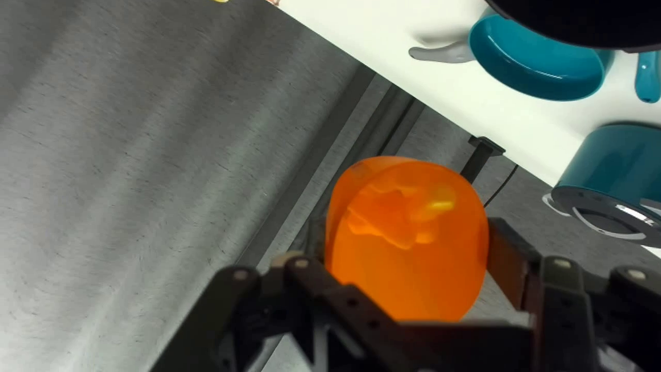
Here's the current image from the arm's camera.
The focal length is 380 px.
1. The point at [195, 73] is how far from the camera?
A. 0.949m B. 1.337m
A
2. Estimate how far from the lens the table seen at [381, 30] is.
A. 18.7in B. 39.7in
A
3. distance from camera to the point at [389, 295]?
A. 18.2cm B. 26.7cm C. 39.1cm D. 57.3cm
A
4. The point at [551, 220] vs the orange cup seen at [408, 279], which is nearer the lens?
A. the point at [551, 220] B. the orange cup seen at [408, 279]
B
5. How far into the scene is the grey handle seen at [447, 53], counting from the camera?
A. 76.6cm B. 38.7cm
B
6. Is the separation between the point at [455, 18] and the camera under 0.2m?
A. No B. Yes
A
